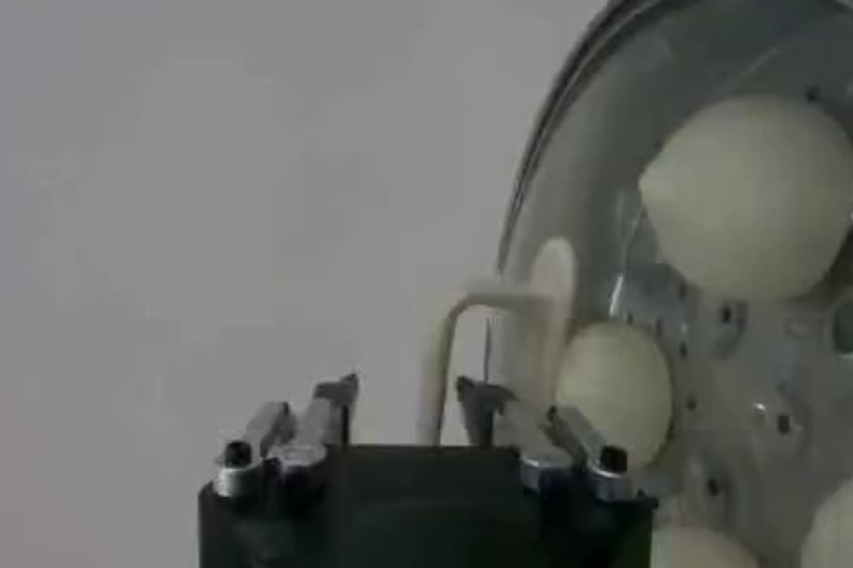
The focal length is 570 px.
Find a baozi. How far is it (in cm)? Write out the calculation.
Position in the image: (749, 193)
Edges: (684, 125), (829, 269)
Size in the image = sqrt((829 - 684)**2 + (269 - 125)**2) = 204 px
Real size ~ 7.0 cm
Distance from the camera = focal length * real size / size in the image = 570 * 7.0 / 204 = 19.6 cm
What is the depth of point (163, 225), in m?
0.544
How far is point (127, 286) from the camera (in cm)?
54.6
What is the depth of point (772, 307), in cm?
21.5
